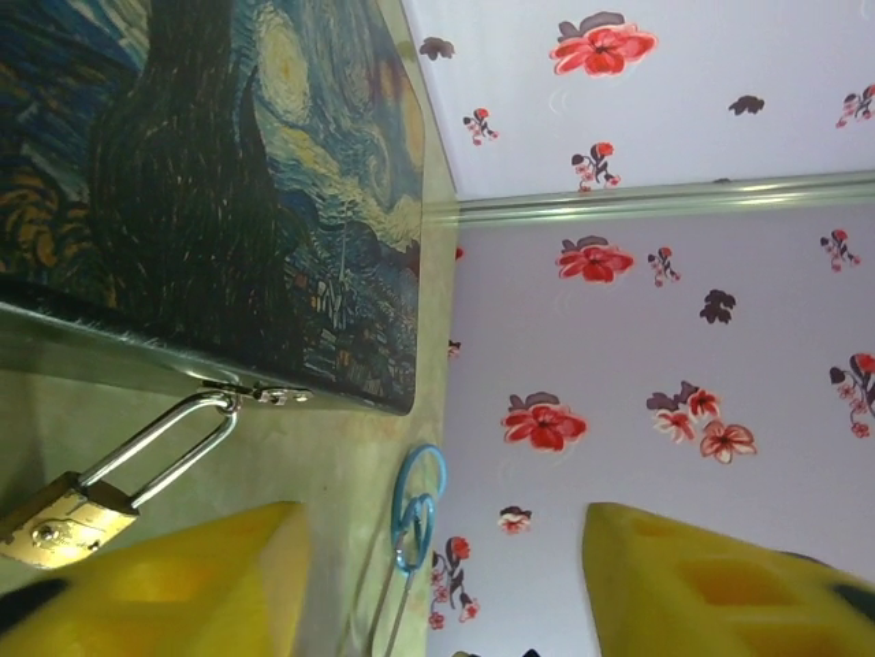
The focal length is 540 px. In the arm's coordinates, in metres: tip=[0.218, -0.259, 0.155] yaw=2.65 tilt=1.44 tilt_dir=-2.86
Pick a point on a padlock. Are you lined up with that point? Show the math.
Padlock: pixel (77, 513)
Going straight down, the gripper lands at: (165, 488)
Error right in the picture ≈ 0.044 m, ignoring height (the point only appears left of the landing spot because of the viewpoint)
Error up in the picture ≈ -0.010 m
Picture right, in the arm's axes = (cos(yaw), sin(yaw)) = (cos(2.65), sin(2.65)) = (-0.882, 0.472)
Picture up, in the arm's axes = (-sin(yaw), cos(yaw)) = (-0.472, -0.882)
Move = error right · picture right + error up · picture up = 0.044 · (-0.882, 0.472) + (-0.010) · (-0.472, -0.882) = (-0.034, 0.030) m
Goal = tip + move = (0.218, -0.259) + (-0.034, 0.030) = (0.184, -0.229) m
Distance to move = √((-0.034)² + 0.030²) = 0.045 m
Lined up (within 0.02 m)? 0.045 ≥ 0.02, so no
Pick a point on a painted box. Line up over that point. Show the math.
Painted box: pixel (211, 192)
Going straight down, the gripper lands at: (165, 488)
Error right in the picture ≈ 0.000 m
Error up in the picture ≈ 0.065 m
Picture right, in the arm's axes = (cos(yaw), sin(yaw)) = (cos(2.65), sin(2.65)) = (-0.882, 0.472)
Picture up, in the arm's axes = (-sin(yaw), cos(yaw)) = (-0.472, -0.882)
Move = error right · picture right + error up · picture up = 0.000 · (-0.882, 0.472) + 0.065 · (-0.472, -0.882) = (-0.031, -0.057) m
Goal = tip + move = (0.218, -0.259) + (-0.031, -0.057) = (0.187, -0.316) m
Distance to move = √((-0.031)² + (-0.057)²) = 0.065 m
Lined up before the move (within 0.02 m)? 0.065 ≥ 0.02, so no
